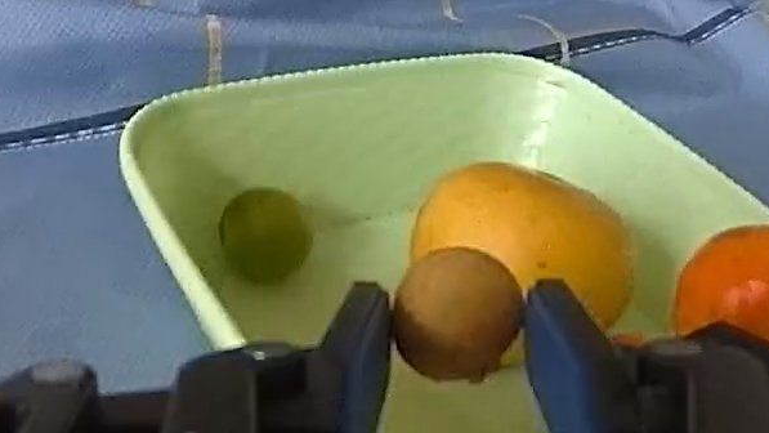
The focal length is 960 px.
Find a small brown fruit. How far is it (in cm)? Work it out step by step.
Pixel: (459, 303)
Opposite edges: (457, 248), (457, 378)
Apparent span = 378 - 248 = 130 px
True span ~ 2.0 cm
Distance = focal length * true span / apparent span = 960 * 2.0 / 130 = 14.8 cm
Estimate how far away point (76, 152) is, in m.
0.317
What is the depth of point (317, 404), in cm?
10.4
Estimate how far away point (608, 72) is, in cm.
44.5
